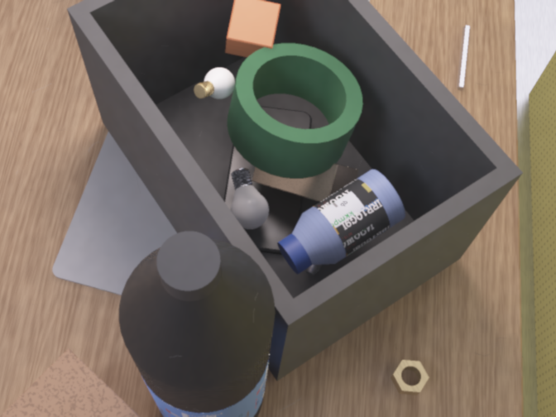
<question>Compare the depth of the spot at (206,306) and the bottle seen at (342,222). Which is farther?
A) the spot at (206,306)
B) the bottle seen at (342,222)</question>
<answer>B</answer>
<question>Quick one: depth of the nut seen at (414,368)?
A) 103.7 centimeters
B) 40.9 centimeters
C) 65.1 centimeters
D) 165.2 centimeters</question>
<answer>C</answer>
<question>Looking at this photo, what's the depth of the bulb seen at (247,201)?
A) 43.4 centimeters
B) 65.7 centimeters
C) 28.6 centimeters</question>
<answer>B</answer>
